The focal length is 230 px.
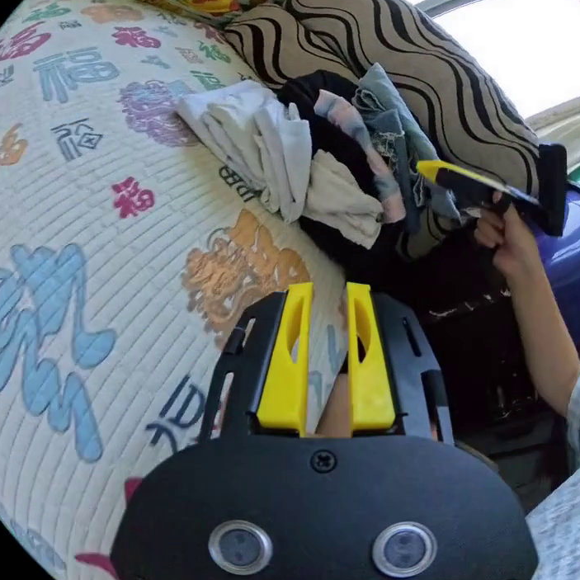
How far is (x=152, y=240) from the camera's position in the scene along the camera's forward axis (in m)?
0.240

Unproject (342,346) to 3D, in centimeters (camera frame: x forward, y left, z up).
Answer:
(40.9, -9.4, -10.5)

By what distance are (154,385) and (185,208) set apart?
0.703 feet

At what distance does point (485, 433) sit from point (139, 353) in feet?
3.642

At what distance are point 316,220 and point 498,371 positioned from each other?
0.751 meters

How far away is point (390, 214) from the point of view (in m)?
0.389

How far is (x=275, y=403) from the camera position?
69 mm

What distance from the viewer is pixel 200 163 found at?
321mm

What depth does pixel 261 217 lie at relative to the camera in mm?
382

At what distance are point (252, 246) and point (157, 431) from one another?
0.265 m

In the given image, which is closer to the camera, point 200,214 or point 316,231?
point 200,214

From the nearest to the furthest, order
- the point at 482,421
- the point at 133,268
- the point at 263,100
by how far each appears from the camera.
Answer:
1. the point at 133,268
2. the point at 263,100
3. the point at 482,421

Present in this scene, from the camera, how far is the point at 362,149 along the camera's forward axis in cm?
34.8

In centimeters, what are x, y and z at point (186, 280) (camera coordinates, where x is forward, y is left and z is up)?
(25.7, 12.0, 0.9)

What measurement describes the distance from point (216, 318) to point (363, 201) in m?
0.284

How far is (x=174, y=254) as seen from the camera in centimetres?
25.6

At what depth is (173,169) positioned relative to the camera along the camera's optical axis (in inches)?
11.20

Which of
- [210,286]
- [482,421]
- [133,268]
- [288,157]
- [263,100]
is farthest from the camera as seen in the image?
[482,421]

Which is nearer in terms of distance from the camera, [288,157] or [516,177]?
[288,157]

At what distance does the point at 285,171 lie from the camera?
34.5 centimetres

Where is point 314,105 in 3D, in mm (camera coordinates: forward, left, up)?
(348, -32, 343)

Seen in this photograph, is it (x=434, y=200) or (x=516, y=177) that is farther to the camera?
(x=516, y=177)

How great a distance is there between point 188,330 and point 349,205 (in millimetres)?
303
